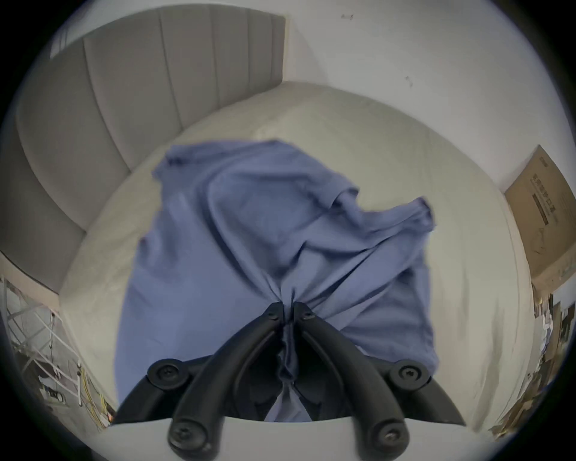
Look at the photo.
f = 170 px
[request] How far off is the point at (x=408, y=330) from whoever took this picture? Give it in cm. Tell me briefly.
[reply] The point at (x=408, y=330) has a depth from the camera of 12.7cm.
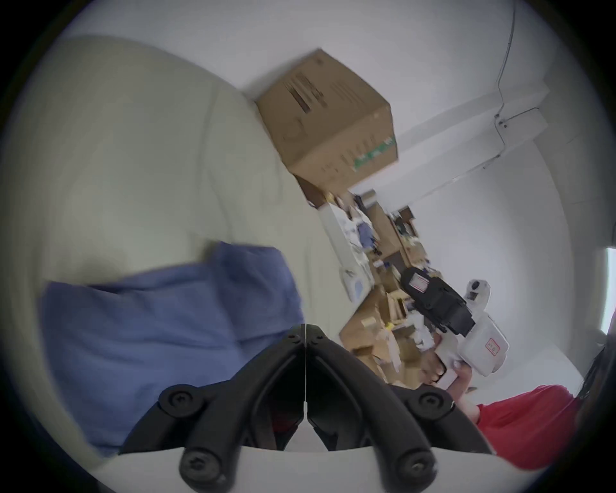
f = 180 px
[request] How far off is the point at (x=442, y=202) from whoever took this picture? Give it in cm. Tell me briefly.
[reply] The point at (x=442, y=202) has a depth from the camera of 241.0cm.
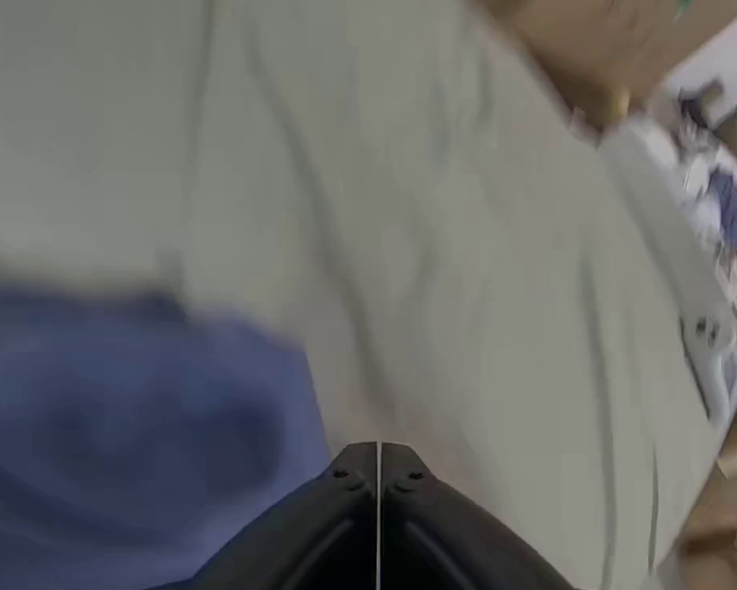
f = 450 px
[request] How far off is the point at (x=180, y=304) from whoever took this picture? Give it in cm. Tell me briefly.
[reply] The point at (x=180, y=304) has a depth from the camera of 17.1cm.
